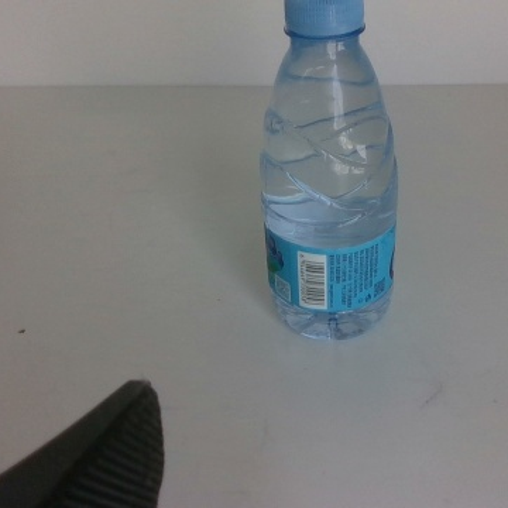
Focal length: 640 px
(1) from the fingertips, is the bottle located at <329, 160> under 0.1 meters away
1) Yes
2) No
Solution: 2)
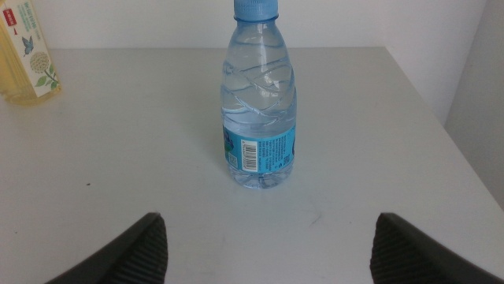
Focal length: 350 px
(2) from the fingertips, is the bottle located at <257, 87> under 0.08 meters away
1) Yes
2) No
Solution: 2)
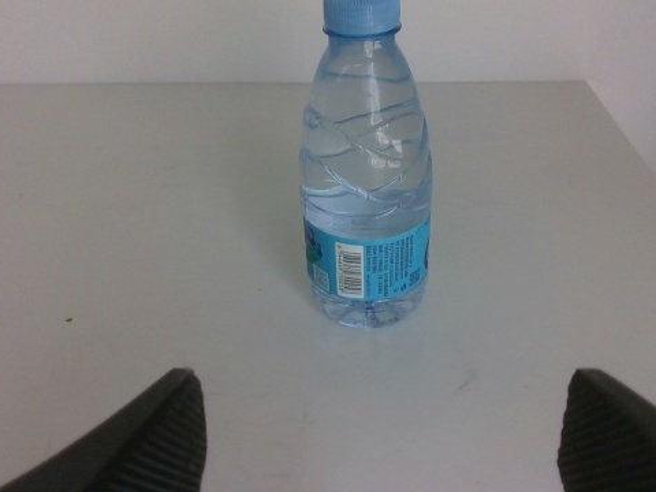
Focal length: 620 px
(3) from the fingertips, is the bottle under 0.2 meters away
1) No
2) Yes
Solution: 2)
